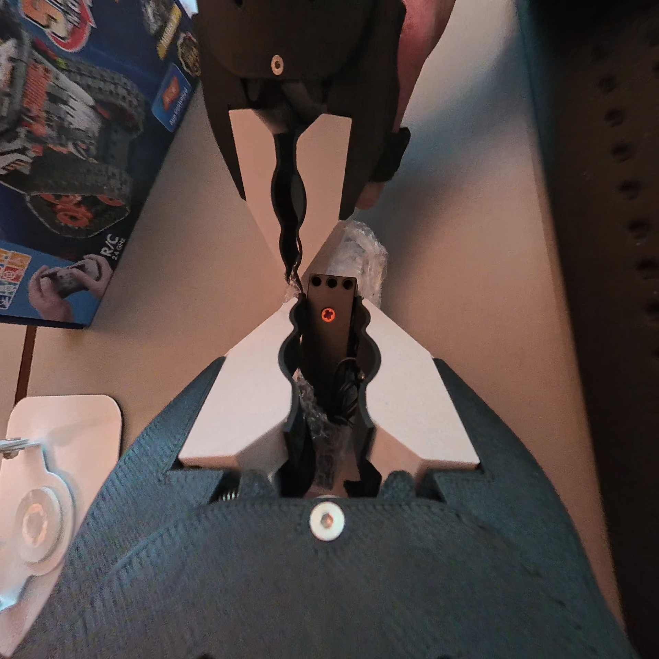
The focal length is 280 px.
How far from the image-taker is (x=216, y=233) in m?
0.26

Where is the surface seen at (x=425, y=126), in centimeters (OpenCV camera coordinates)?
(7.1, -15.2, 20.6)

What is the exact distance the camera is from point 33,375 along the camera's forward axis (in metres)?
0.31

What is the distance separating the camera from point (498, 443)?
0.07 m

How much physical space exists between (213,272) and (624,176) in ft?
0.92

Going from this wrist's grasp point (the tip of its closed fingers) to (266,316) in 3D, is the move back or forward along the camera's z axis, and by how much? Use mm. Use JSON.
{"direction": "forward", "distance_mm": 73}

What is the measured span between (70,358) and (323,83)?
349mm

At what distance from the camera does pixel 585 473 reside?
147 millimetres

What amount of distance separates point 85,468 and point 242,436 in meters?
0.29

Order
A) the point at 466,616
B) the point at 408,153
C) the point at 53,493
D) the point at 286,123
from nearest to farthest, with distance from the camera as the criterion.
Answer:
the point at 466,616 → the point at 286,123 → the point at 408,153 → the point at 53,493

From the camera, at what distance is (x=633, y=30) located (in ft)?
0.51

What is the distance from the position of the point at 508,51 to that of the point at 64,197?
1.176ft

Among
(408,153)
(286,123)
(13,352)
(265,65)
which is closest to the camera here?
(265,65)

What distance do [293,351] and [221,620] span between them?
72 millimetres

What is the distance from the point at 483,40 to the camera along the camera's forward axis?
201 millimetres

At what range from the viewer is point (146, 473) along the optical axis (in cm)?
6.0

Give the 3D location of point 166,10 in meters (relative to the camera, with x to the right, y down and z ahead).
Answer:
(-0.144, -0.281, 0.243)

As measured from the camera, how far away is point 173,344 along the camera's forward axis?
25.0cm

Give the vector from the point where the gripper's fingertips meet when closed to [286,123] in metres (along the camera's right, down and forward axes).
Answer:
(-0.021, -0.086, -0.016)

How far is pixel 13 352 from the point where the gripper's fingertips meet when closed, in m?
0.41

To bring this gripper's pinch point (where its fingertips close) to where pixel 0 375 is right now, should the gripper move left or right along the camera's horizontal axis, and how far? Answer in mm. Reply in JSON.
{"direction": "left", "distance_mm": 386}

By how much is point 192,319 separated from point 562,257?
0.907ft

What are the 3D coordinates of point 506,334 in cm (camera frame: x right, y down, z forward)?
(10.8, 0.3, 16.9)

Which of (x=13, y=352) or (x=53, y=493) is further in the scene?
(x=13, y=352)

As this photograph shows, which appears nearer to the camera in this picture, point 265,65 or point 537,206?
point 265,65

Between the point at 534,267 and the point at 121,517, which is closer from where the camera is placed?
the point at 121,517

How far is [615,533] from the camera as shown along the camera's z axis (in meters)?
0.14
